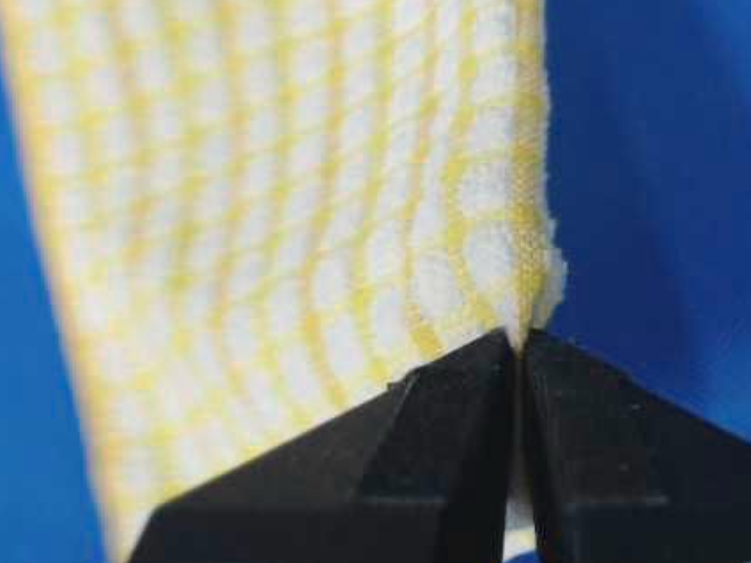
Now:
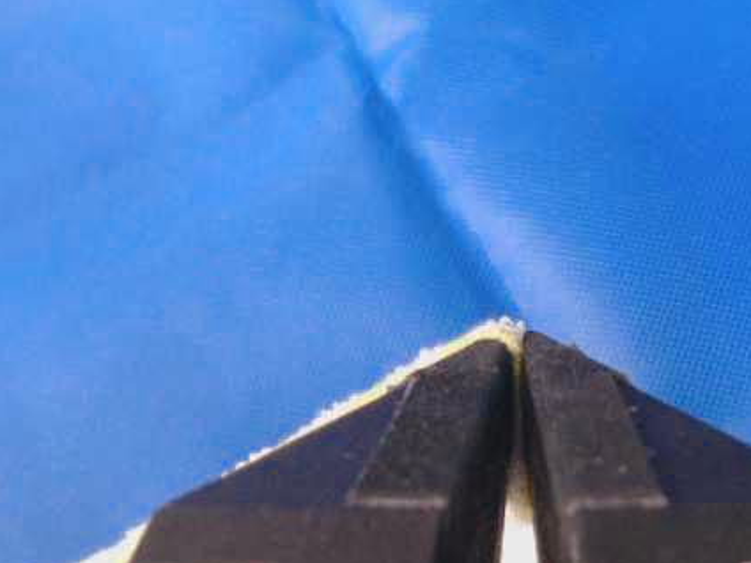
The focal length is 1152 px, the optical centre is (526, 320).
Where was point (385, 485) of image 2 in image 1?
on the gripper
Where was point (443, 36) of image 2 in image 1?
out of view
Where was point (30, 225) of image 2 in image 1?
out of view
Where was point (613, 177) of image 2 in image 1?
out of view
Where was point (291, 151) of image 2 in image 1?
out of view
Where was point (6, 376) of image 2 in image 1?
out of view
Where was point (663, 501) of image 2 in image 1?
on the gripper
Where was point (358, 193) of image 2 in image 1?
out of view
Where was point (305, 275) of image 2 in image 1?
out of view
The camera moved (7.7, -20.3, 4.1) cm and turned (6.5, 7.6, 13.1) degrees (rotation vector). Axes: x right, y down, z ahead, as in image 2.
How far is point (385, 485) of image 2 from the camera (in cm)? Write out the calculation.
Same point in image 1: it moves with the camera, so can't triangulate
Depth ≈ 9.0 cm
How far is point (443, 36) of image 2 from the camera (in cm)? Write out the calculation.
Same point in image 1: out of view, so can't triangulate
Depth ≈ 29.2 cm
